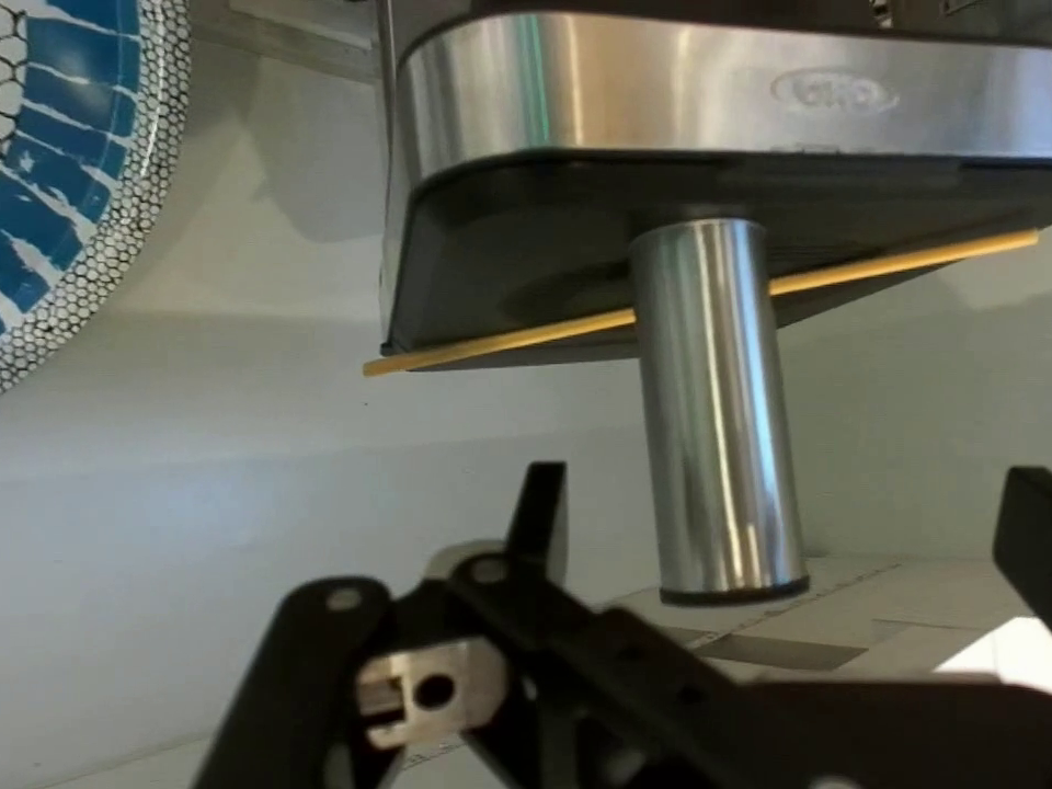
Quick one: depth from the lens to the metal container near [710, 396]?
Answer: I'd say 16.8 cm.
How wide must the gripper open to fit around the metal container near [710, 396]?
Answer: I'd put it at 3.0 cm.
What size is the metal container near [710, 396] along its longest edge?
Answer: Estimated 8.0 cm.
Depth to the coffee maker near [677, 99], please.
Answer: Somewhere near 15.5 cm.
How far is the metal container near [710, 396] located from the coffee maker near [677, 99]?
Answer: About 5.9 cm, straight-line.
